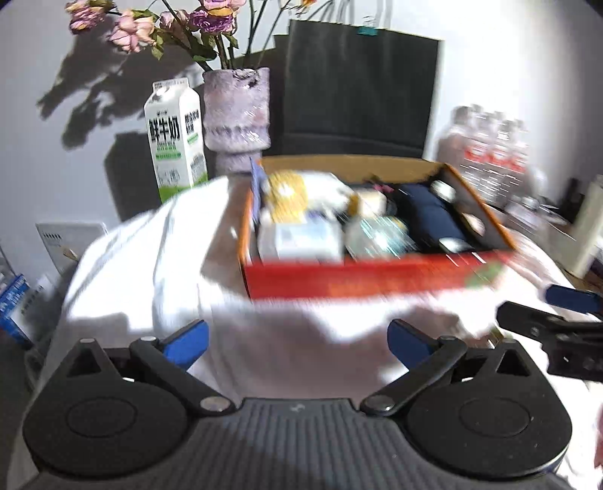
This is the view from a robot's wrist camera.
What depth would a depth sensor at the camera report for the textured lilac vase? about 41.0 cm
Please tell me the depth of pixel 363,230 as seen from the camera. about 30.3 cm
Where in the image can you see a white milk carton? 176,136
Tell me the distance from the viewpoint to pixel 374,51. about 35.2 cm
